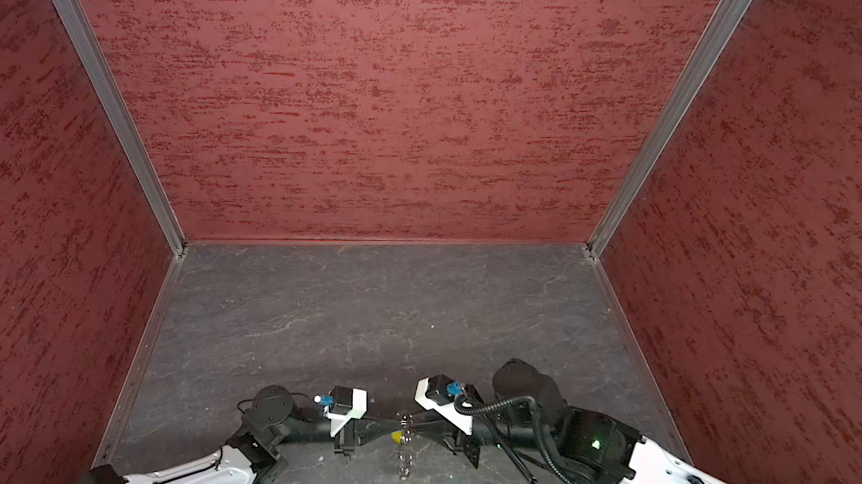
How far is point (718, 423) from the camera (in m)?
0.843
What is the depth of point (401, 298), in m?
1.127
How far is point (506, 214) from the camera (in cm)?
120.0
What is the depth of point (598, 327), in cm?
107.2
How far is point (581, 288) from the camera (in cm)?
116.4
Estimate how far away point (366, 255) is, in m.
1.217
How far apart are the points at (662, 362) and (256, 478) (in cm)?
93.0
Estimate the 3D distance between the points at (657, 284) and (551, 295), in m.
0.230
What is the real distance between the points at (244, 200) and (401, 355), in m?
0.580
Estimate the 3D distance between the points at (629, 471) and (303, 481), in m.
0.564
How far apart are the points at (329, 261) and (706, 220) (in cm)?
85.1
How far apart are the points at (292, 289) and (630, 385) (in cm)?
82.4
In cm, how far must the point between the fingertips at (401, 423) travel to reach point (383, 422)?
3.2
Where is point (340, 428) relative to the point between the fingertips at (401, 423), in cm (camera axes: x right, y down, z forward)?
-9.1, -0.9, -5.0
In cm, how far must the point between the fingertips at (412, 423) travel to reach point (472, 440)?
10.7
